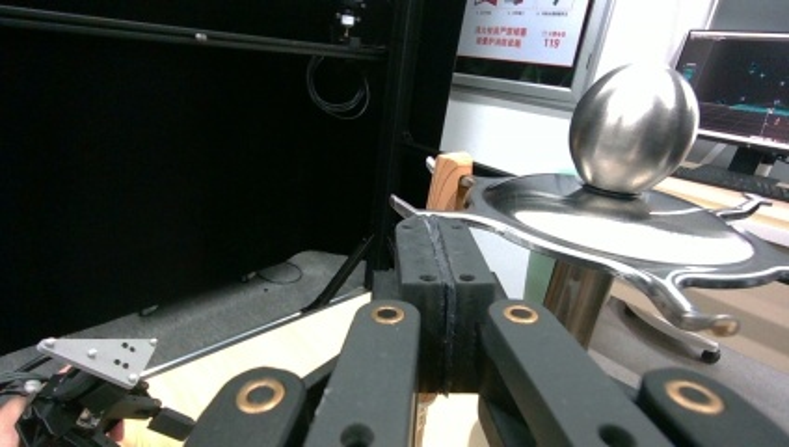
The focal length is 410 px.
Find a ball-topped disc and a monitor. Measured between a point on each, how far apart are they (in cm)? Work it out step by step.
Ball-topped disc: pixel (633, 125), depth ~ 10.4 cm
Monitor: pixel (732, 62), depth ~ 135.6 cm
Gap across the image ~ 119.9 cm
Depth gap = 135.6 - 10.4 = 125.2 cm
Straight-line distance = sqrt(gap across the image**2 + depth gap**2) = sqrt(119.9**2 + 125.2**2) = 173.4 cm
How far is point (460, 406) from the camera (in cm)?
54.7
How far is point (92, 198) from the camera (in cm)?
118.3
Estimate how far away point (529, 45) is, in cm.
142.2
